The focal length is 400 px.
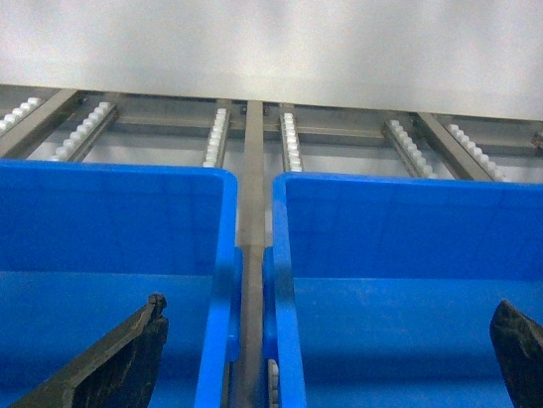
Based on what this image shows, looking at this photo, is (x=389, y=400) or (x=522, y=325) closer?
(x=522, y=325)

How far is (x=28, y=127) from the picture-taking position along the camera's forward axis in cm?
84.8

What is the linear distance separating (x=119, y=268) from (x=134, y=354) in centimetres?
45.9

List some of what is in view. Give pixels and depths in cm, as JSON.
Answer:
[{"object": "roller conveyor", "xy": [286, 139], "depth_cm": 90.9}]

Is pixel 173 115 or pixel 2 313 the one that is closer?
pixel 2 313

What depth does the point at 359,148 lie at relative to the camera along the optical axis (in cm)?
104.5

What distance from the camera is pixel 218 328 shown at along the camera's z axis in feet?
0.907

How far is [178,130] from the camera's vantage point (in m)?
1.019

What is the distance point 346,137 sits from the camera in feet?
3.385

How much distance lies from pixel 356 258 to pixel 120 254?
0.295 metres

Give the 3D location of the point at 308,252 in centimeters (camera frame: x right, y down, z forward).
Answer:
(4.7, 6.3, 50.4)

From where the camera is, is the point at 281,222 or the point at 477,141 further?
the point at 477,141

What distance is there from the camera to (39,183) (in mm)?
438

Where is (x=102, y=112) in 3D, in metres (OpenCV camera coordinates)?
(-0.393, -0.212, 0.974)

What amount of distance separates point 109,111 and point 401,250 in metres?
0.789

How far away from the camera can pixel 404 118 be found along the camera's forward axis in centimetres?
103.5

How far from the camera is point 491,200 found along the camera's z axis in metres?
0.471

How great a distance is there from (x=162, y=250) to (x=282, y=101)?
2.122 feet
